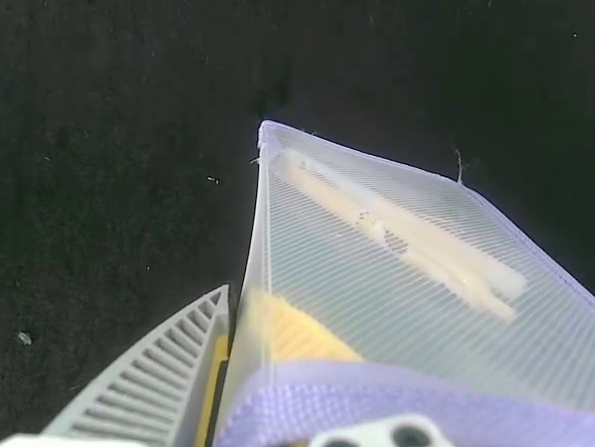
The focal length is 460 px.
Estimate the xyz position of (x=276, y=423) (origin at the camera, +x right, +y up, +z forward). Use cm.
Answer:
(-0.4, -3.8, 8.8)

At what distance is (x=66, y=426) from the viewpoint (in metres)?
0.081

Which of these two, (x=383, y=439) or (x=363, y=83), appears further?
(x=363, y=83)

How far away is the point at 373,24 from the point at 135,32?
129 millimetres

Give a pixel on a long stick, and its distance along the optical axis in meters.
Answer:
(405, 237), 0.236 meters

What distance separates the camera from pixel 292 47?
0.251 m

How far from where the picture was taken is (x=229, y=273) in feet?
0.852

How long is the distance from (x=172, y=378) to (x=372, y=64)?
8.36 inches

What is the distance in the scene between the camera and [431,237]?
0.239 metres

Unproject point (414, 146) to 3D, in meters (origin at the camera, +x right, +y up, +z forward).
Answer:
(0.067, 0.044, 0.265)

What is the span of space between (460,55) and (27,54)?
0.234m

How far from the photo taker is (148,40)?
24.1cm

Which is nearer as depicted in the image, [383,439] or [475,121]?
[383,439]

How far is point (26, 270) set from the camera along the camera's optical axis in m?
0.242

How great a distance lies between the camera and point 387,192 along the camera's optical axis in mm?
247

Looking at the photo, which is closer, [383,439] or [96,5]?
[383,439]

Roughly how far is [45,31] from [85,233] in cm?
10.6

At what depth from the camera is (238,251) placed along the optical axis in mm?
259
